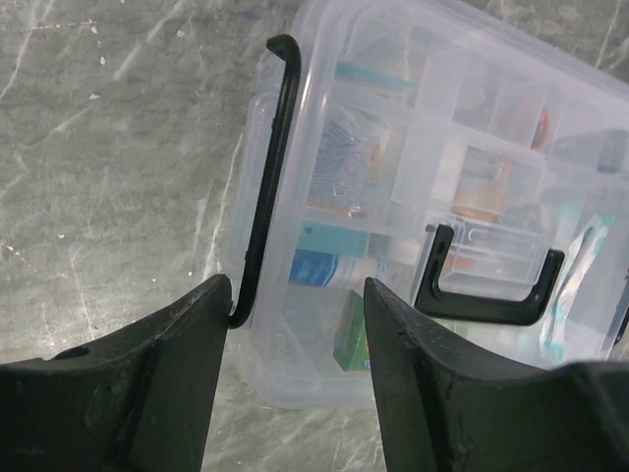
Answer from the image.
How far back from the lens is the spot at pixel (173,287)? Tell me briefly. Along the camera's viewing axis, the spot at pixel (173,287) is 25.8 cm out.
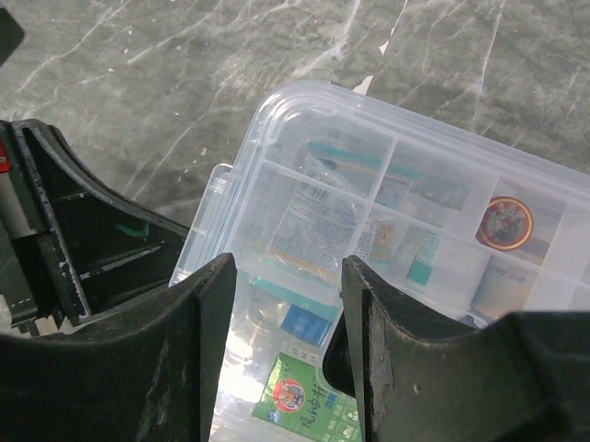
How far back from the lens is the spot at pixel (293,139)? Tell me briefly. Along the camera's viewing axis, the spot at pixel (293,139) is 15.7 cm out.
